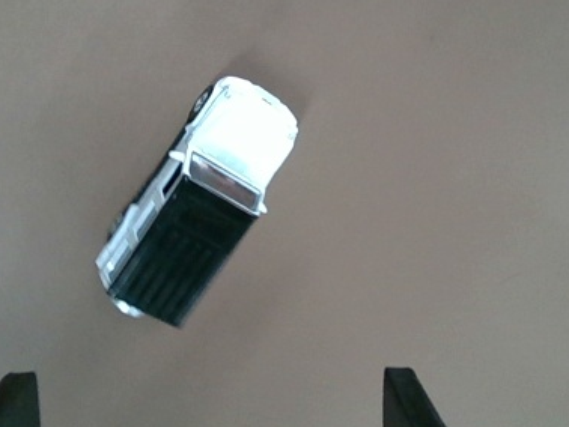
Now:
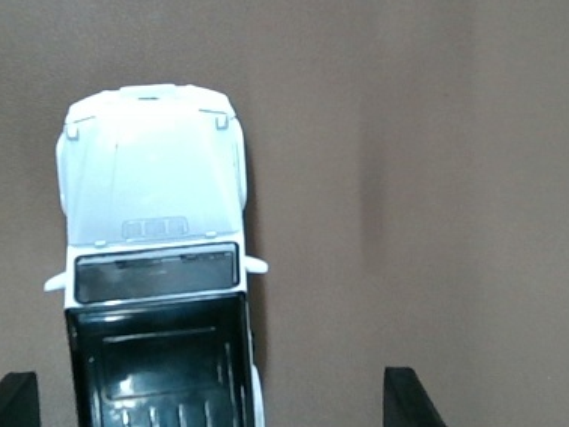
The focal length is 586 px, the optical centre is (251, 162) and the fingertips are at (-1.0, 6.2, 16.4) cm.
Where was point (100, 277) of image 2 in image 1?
[198, 168]
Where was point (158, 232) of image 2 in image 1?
[232, 164]
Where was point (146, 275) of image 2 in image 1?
[218, 179]
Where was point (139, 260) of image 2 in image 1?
[218, 171]
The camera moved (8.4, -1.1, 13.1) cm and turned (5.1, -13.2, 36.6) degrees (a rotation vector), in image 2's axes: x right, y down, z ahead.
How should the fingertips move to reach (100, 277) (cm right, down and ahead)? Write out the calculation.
Same point in image 1: (198, 168)
Lens distortion: small
Corrected for the turn = (198, 168) rotated by (-5.1, 13.2, -36.6) degrees = (355, 206)
Parallax in x = 355 - 100 = 255 px
Pixels from centre = 355 - 251 = 104 px
Depth = (focal length * move right - pixels from centre * move ahead) / parallax = (586 * 8.4 - 104 * 13.1) / 255 = (4922.4 - 1362.4) / 255 = 3560 / 255 = 14.0 cm
Right of the camera = (x - centre x) * depth / focal length = (100 - 251) * 14.0 / 586 = -3.6 cm
Down from the camera = (y - centre y) * depth / focal length = (277 - 162) * 14.0 / 586 = 2.7 cm
From the fingertips = (right, down, depth) - fingertips = (-3.6, 2.7, 14.0) - (-1.0, 6.2, 16.4) = (-2.6, -3.5, -2.4) cm
Between the fingers? no
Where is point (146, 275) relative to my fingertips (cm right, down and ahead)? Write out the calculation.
Same point in image 1: (218, 179)
Lens distortion: small
Corrected for the turn = (218, 179) rotated by (-5.1, 13.2, -36.6) degrees = (379, 203)
Parallax in x = 379 - 146 = 233 px
Pixels from centre = 379 - 251 = 128 px
Depth = (focal length * move right - pixels from centre * move ahead) / parallax = (586 * 8.4 - 128 * 13.1) / 233 = (4922.4 - 1676.8) / 233 = 3245.6 / 233 = 13.9 cm
Right of the camera = (x - centre x) * depth / focal length = (146 - 251) * 13.9 / 586 = -2.5 cm
Down from the camera = (y - centre y) * depth / focal length = (275 - 162) * 13.9 / 586 = 2.7 cm
From the fingertips = (right, down, depth) - fingertips = (-2.5, 2.7, 13.9) - (-1.0, 6.2, 16.4) = (-1.5, -3.5, -2.5) cm
Between the fingers? no
